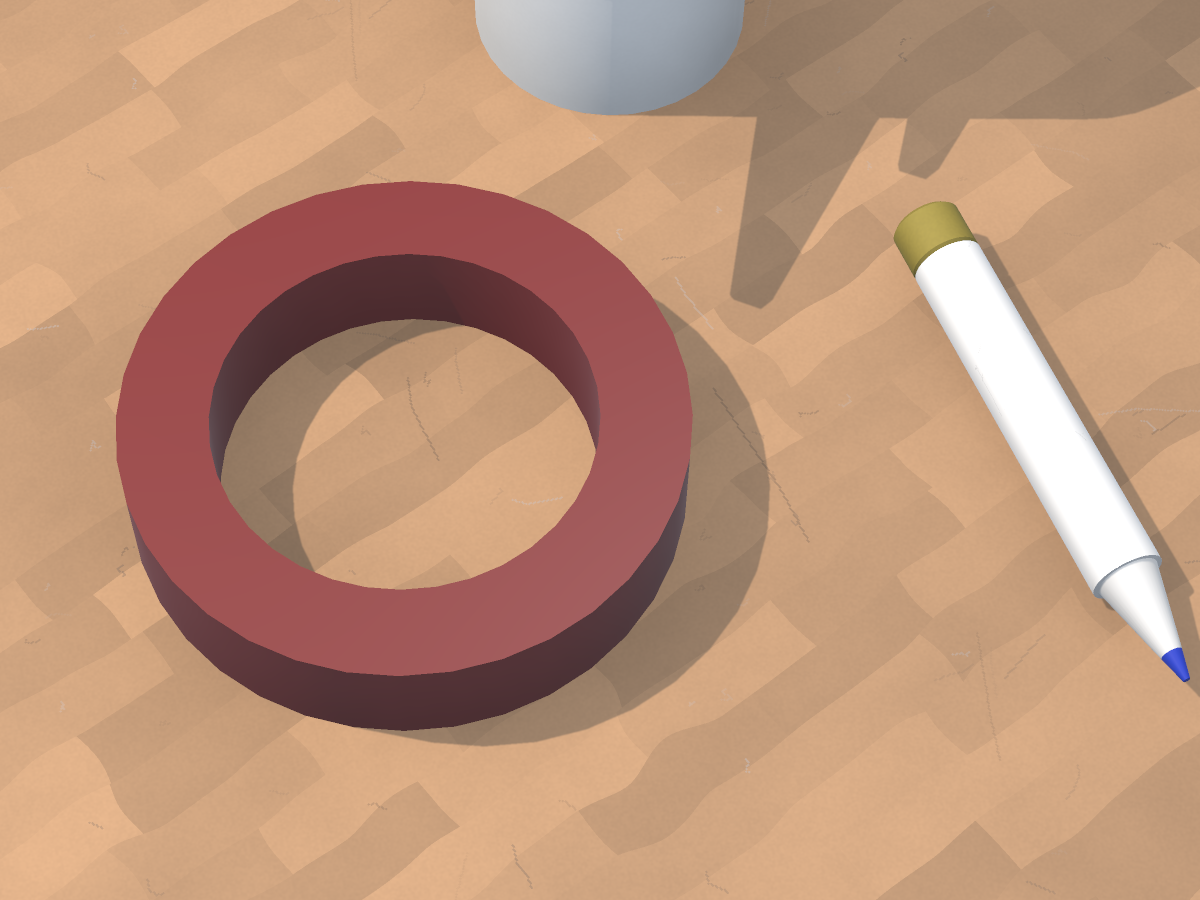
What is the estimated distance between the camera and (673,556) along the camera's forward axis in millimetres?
568

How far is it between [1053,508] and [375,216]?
0.15m

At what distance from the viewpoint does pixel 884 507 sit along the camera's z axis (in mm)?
577

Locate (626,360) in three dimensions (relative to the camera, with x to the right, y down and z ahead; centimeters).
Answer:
(0.5, -1.8, 56.5)

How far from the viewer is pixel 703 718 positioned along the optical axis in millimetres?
553

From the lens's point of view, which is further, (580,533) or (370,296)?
(370,296)

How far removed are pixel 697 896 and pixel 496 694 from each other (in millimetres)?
54

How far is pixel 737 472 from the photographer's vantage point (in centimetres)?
58.0

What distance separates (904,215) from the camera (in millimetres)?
613

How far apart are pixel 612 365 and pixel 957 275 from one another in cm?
7.7

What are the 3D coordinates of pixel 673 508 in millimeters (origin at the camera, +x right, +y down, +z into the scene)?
(14, 11, 548)

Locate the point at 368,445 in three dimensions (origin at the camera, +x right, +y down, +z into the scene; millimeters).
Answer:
(-47, -1, 582)

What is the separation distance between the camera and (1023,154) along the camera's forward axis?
62.2 centimetres

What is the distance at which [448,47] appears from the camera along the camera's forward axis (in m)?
0.63

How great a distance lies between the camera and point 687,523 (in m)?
0.57

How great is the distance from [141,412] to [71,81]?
0.10 metres

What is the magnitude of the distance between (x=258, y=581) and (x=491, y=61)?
0.492 ft

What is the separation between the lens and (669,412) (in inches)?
22.02

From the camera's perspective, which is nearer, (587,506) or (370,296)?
(587,506)

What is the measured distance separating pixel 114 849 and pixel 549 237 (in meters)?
0.15

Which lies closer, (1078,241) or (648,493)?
(648,493)
